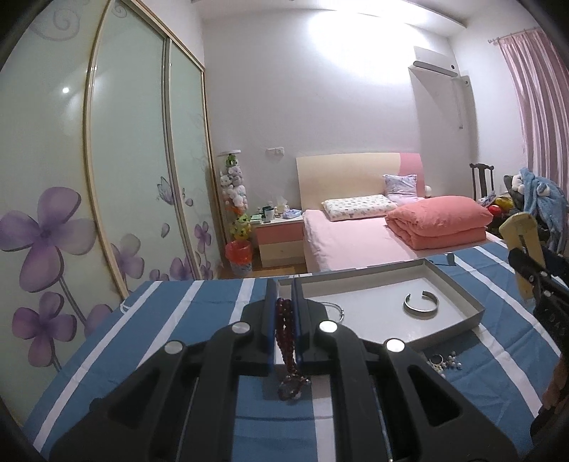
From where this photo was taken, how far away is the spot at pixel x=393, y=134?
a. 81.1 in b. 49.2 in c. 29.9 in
a

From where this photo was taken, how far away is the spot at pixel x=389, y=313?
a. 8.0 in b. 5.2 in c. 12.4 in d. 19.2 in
c

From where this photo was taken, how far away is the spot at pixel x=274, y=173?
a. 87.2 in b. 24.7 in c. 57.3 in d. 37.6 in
a

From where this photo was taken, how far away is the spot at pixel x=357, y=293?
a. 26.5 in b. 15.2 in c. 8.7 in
b

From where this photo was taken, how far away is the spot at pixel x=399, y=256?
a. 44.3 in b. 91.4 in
a

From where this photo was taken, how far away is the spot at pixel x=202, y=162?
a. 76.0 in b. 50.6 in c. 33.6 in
a

